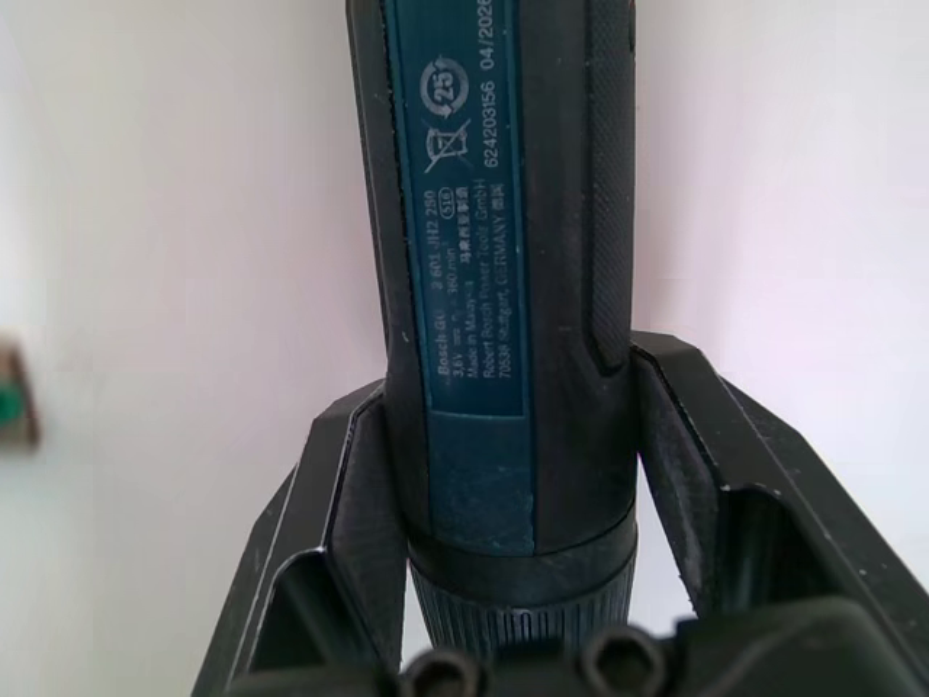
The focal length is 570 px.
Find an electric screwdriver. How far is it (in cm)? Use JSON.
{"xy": [498, 102], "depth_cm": 6.2}
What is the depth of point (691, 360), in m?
0.076
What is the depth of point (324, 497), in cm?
6.7
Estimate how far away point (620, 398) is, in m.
0.077
